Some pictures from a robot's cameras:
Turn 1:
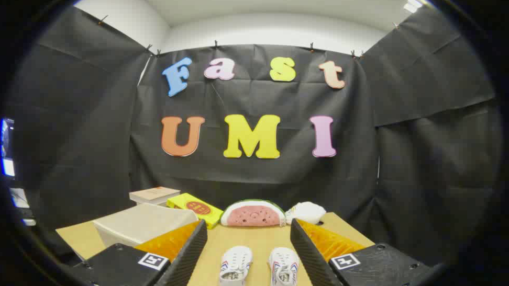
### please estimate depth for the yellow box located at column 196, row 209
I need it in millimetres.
696 mm

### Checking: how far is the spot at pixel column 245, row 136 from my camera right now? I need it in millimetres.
1088 mm

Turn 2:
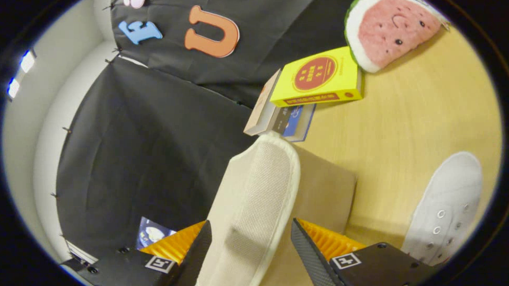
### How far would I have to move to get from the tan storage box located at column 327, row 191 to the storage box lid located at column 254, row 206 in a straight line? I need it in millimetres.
102 mm

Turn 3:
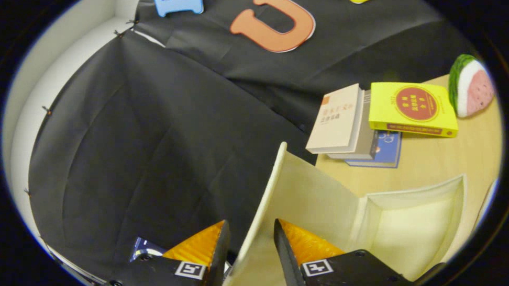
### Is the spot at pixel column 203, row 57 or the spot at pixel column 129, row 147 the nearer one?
the spot at pixel column 129, row 147

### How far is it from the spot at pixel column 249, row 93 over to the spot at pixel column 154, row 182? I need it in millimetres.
767 mm

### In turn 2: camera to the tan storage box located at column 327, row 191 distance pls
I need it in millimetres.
186 mm

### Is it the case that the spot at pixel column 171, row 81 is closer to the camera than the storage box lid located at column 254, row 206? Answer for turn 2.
nope

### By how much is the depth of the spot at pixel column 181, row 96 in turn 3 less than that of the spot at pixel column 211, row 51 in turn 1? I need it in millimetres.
423 mm

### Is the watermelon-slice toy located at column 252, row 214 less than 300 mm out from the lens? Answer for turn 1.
nope

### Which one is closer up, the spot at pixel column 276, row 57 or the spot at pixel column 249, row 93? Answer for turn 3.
the spot at pixel column 276, row 57

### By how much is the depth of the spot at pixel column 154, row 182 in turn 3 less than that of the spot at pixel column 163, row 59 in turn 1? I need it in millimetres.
553 mm

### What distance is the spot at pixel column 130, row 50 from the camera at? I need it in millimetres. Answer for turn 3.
725 mm

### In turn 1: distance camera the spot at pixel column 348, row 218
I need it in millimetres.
935 mm

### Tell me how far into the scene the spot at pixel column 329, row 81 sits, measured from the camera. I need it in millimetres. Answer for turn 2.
326 mm

